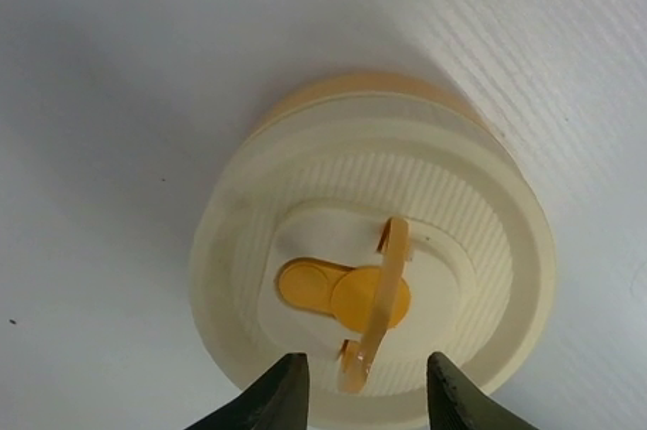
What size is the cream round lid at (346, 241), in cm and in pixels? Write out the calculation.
Actual span ≈ 11.6 cm
Edges: (221, 176), (536, 339)
Apparent span = √((536 - 221)² + (339 - 176)²) = 355 px
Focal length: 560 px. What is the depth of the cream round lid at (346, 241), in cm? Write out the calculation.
Distance from the camera = focal length · actual span / apparent span = 560 · 11.6 / 355 = 18.3 cm
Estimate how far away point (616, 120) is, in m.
0.210
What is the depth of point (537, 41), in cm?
19.4
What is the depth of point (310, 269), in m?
0.175
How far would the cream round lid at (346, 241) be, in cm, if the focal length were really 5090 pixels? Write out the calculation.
Distance from the camera = focal length · actual span / apparent span = 5090 · 11.6 / 355 = 166.3 cm
